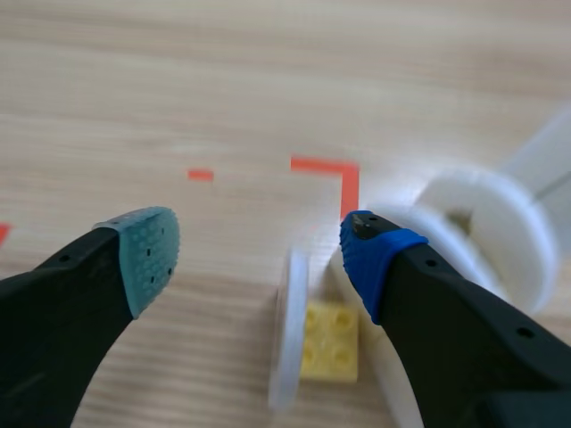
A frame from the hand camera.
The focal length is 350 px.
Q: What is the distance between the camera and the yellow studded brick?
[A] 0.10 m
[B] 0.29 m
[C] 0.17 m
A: [C]
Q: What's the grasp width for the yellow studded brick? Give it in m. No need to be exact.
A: 0.03 m
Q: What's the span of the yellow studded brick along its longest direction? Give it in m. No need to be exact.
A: 0.04 m
